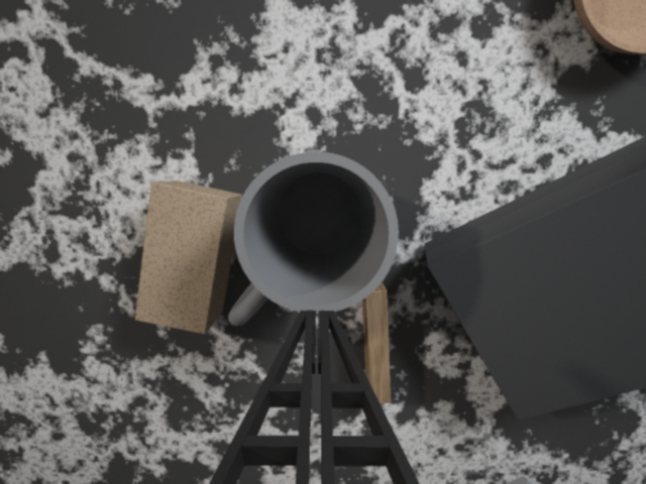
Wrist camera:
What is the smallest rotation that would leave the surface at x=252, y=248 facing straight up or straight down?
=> 89°
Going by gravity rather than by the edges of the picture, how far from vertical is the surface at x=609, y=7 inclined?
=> 90°
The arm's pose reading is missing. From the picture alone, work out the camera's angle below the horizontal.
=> 79°
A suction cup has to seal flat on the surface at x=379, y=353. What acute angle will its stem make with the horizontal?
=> 90°
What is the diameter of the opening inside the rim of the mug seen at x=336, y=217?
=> 2.7 inches
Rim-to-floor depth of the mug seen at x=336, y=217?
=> 3.6 inches
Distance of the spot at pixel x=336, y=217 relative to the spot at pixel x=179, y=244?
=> 4.3 inches
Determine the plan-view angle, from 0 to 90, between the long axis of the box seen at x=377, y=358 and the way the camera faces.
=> 5°
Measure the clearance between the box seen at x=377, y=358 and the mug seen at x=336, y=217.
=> 1.0 inches
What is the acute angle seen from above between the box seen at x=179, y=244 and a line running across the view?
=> 78°
